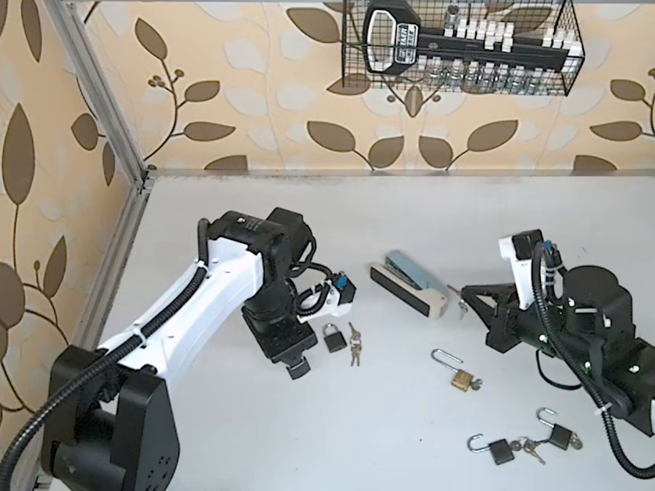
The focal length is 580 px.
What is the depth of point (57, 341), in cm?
99.7
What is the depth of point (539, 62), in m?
0.852
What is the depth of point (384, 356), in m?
0.968
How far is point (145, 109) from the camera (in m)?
1.146
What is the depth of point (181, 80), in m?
1.094
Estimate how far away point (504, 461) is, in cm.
85.5
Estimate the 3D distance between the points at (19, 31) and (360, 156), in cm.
64.3
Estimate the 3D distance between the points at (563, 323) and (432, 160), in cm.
66.8
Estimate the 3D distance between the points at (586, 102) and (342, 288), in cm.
66.3
